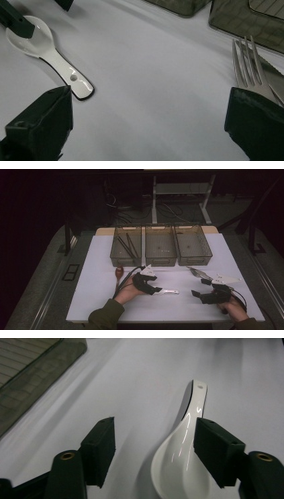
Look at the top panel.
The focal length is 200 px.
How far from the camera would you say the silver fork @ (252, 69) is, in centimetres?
17 centimetres
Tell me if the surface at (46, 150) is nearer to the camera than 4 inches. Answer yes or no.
yes
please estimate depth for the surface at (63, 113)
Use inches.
3 inches
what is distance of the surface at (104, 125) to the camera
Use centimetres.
15 centimetres
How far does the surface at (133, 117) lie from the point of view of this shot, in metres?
0.15 metres
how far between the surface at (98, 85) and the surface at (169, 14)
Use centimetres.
12 centimetres
